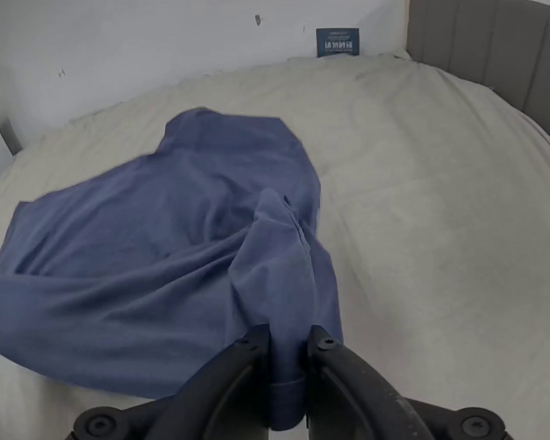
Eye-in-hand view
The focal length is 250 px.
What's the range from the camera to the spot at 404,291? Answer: That's 17.6 centimetres.
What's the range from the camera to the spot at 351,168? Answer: That's 28.0 centimetres.
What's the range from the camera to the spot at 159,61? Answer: That's 81.3 centimetres.
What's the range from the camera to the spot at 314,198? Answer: That's 24.6 centimetres.
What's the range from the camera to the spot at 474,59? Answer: That's 37.8 centimetres.
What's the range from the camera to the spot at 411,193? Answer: That's 24.1 centimetres.
